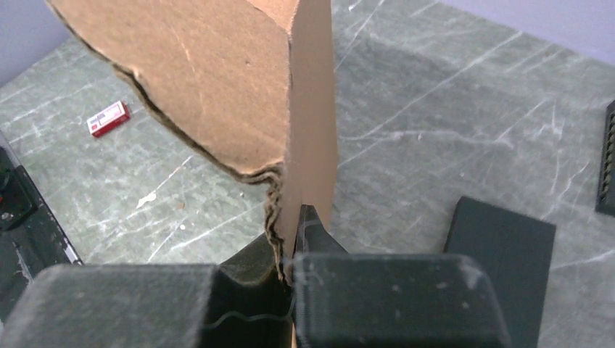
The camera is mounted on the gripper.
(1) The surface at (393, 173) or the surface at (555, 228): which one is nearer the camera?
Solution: The surface at (555, 228)
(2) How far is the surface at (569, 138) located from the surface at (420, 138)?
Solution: Roughly 7.3 inches
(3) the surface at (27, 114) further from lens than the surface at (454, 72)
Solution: Yep
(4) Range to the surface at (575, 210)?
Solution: Roughly 14.4 inches
